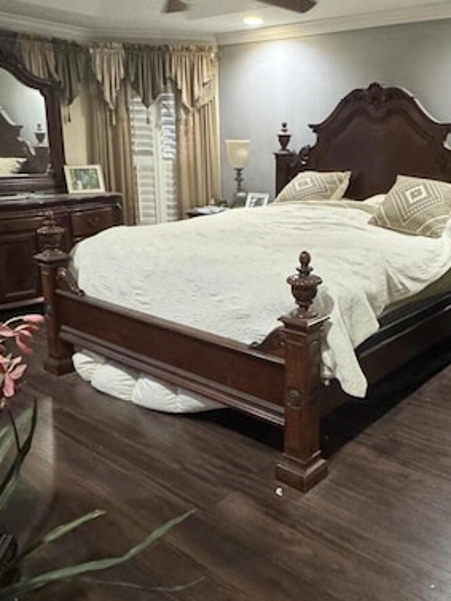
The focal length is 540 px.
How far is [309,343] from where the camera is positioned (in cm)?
213

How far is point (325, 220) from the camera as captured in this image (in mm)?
3727

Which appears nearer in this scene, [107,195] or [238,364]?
[238,364]

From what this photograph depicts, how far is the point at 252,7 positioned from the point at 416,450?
3480mm

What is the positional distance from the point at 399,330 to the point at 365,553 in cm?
126

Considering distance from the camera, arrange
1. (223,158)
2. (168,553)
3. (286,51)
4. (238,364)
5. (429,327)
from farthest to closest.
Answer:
(223,158), (286,51), (429,327), (238,364), (168,553)

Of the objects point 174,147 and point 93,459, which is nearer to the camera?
point 93,459

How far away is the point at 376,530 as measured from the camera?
194cm

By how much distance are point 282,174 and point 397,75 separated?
133cm

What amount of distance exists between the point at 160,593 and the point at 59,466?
0.91m

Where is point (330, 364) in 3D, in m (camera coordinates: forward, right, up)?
(2.24, 0.46, -0.26)

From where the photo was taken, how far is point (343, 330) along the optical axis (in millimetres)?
2257

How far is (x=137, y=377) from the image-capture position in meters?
3.07

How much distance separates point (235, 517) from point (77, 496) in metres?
0.64

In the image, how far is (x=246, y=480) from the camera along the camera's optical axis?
2.31 m

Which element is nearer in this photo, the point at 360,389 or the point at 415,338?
the point at 360,389

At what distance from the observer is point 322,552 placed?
187 centimetres

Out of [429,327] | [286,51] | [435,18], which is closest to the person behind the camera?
[429,327]

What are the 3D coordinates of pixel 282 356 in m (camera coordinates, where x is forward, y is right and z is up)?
(2.30, 0.26, -0.23)

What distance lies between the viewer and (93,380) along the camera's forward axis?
3.28m

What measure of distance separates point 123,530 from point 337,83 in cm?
378

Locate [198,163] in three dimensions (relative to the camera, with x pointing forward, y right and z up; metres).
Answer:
(5.67, -0.23, 1.44)

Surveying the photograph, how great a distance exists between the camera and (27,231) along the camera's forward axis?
4757 millimetres
